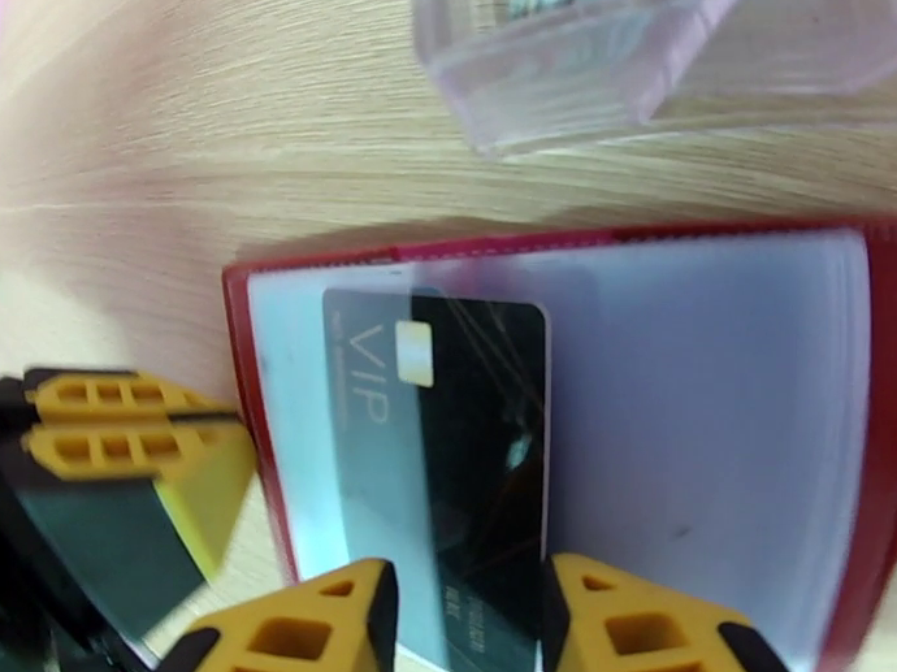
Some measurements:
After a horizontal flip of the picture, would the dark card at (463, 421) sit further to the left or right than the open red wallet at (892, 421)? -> right
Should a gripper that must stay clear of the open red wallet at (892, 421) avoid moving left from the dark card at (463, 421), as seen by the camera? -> no
